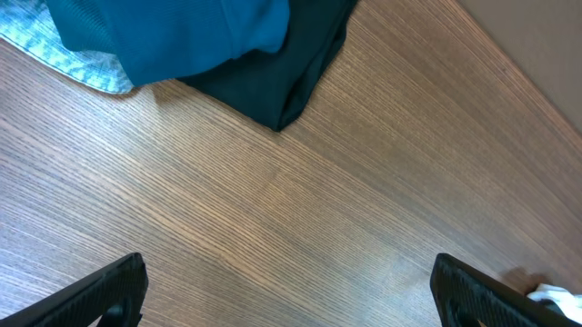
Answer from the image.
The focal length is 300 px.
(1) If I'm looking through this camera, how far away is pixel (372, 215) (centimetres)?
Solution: 30.5
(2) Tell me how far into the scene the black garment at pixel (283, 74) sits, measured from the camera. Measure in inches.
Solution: 9.1
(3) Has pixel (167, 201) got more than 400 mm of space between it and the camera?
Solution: No
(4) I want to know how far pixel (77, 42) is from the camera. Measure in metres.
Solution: 0.182
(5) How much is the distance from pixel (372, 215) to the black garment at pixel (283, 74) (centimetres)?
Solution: 17.0
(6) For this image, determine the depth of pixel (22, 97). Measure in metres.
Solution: 0.217
